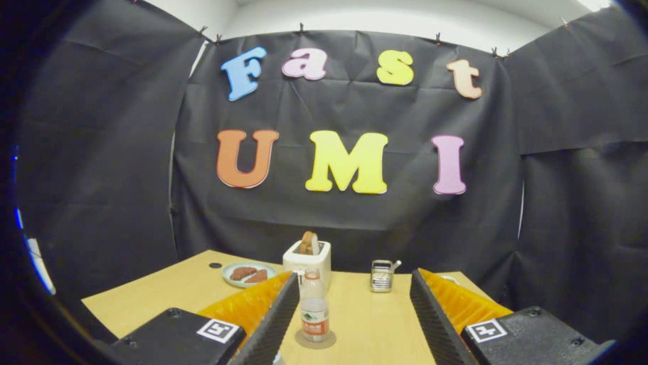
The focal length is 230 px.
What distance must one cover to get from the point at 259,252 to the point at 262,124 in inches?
26.76

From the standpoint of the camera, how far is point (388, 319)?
1.630 feet

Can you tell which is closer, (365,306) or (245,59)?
(365,306)

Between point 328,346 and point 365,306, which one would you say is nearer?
point 328,346

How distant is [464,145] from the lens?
2.851ft

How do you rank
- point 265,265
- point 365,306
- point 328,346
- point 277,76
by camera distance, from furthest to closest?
1. point 277,76
2. point 265,265
3. point 365,306
4. point 328,346

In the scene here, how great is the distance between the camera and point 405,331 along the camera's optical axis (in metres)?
0.430

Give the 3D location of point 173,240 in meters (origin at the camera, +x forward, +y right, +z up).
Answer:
(1.001, -0.832, -0.352)

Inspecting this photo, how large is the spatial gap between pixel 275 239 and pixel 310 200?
0.844ft

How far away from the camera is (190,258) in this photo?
858 mm

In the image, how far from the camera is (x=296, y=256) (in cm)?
65.8

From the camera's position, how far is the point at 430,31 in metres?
0.961

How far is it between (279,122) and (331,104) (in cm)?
26.0

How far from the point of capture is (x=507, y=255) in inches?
31.31

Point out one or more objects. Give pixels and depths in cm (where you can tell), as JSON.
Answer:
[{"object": "wooden desk", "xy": [375, 362]}, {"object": "clear plastic bottle", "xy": [315, 309]}, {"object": "round coaster", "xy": [316, 341], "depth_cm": 40.2}]

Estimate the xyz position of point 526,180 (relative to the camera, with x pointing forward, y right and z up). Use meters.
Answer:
(0.782, 0.965, 0.009)

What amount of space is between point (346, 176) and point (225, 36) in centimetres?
141.3

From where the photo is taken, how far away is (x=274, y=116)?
3.347 ft
